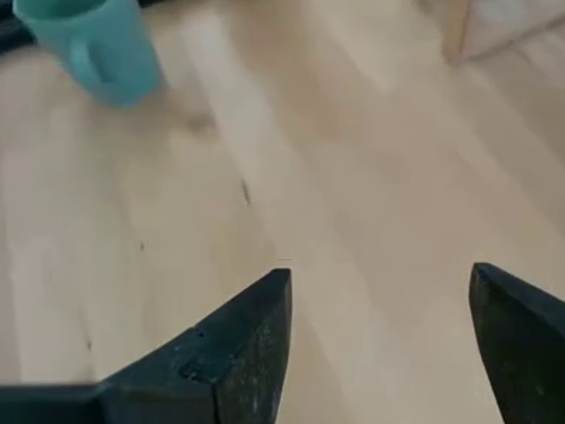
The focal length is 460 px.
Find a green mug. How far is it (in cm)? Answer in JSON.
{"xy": [90, 25], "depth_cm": 34.4}
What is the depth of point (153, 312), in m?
0.316
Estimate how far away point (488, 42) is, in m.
0.426
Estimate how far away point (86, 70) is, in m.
0.352
